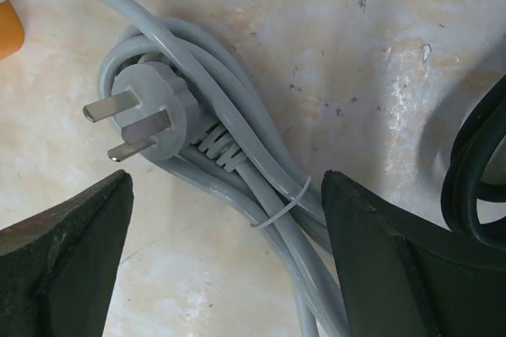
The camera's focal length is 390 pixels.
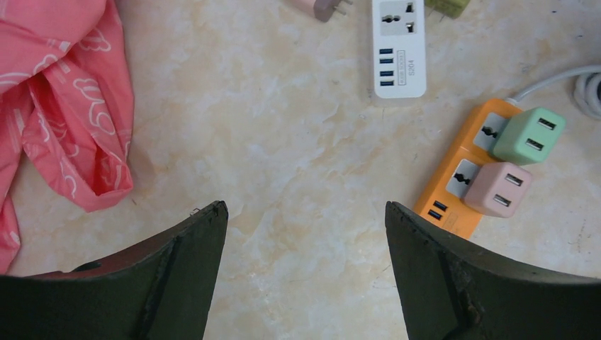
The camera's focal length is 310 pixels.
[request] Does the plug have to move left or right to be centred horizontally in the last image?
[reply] Left
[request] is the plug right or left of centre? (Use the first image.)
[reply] Left
